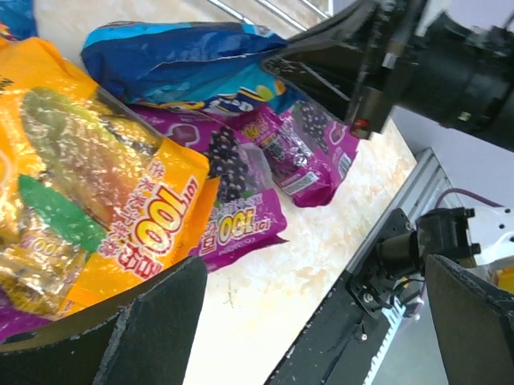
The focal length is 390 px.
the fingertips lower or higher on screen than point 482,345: higher
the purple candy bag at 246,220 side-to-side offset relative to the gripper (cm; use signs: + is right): -6.6
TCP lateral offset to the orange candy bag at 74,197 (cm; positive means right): -14.3
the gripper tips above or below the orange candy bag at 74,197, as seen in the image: below
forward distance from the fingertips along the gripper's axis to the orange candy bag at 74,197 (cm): 7.1
